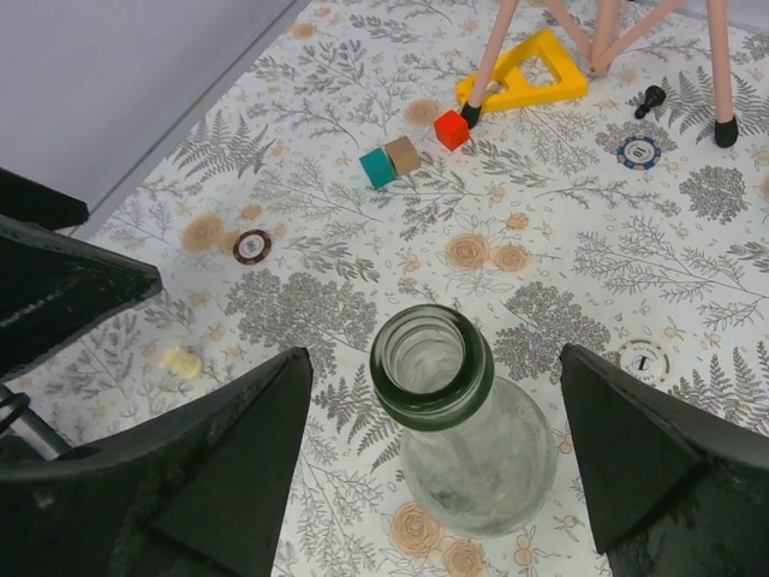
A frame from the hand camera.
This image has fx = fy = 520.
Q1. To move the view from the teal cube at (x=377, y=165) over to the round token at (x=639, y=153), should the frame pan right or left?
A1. Right

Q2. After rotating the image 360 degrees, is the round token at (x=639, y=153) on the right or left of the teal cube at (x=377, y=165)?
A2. Right

